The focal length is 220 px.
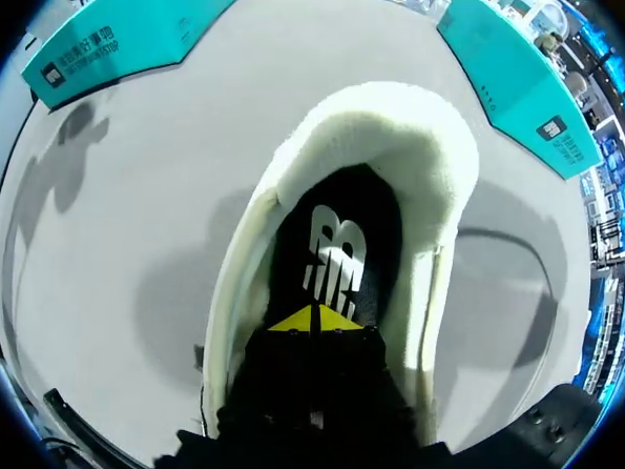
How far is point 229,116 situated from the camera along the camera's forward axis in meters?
0.162

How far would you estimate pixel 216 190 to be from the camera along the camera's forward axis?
0.150 meters

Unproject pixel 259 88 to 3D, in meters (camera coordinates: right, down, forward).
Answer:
(-0.049, -0.134, 0.171)

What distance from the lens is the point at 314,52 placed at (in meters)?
0.189

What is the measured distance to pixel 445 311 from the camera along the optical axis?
6.11 inches

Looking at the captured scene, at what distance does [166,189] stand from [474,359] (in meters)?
0.315

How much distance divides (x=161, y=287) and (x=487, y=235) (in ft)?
0.962

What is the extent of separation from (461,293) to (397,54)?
0.299 m

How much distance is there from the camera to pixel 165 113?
156mm

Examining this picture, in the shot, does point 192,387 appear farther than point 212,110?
No

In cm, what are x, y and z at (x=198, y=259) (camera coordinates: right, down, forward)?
(-7.9, 1.8, 14.0)

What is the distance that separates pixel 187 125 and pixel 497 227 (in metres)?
0.322

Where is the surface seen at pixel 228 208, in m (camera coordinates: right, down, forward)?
(-0.059, -0.018, 0.149)

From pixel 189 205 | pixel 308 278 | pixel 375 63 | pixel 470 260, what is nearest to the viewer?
pixel 308 278

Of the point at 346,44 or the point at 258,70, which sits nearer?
the point at 258,70

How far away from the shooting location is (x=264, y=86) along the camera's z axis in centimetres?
17.2

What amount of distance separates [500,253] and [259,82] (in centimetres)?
30.1

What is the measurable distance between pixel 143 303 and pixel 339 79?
266mm

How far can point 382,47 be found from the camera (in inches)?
8.19

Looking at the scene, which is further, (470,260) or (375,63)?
(375,63)

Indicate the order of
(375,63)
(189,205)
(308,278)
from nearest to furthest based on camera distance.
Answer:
(308,278)
(189,205)
(375,63)

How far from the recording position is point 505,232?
18.0cm

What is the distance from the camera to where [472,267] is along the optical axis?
0.166 metres
